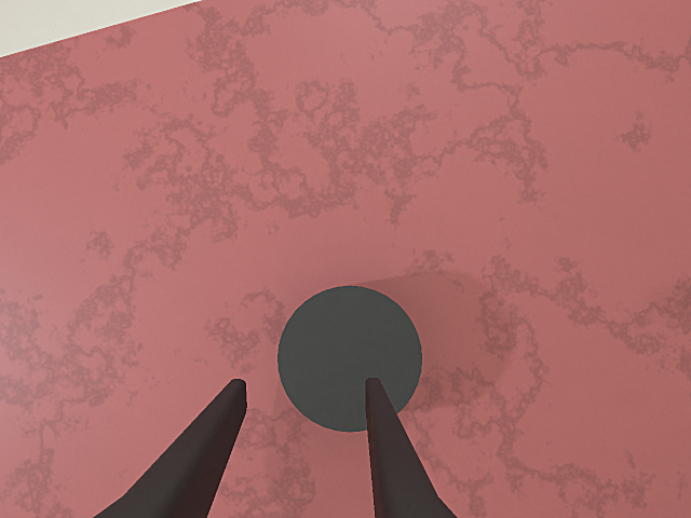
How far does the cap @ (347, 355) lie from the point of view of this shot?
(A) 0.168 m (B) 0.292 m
(A) 0.168 m
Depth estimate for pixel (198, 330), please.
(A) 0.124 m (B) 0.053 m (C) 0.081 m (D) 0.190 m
(D) 0.190 m
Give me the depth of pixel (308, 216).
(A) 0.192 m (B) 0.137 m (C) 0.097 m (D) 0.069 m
(A) 0.192 m
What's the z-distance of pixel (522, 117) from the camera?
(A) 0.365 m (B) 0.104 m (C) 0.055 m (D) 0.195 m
(D) 0.195 m
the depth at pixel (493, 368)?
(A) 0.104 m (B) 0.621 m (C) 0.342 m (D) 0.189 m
(D) 0.189 m
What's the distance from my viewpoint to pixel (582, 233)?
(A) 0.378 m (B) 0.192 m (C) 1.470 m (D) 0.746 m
(B) 0.192 m
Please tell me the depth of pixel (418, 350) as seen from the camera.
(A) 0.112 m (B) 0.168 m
(B) 0.168 m
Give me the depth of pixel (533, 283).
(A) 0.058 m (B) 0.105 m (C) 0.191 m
(C) 0.191 m
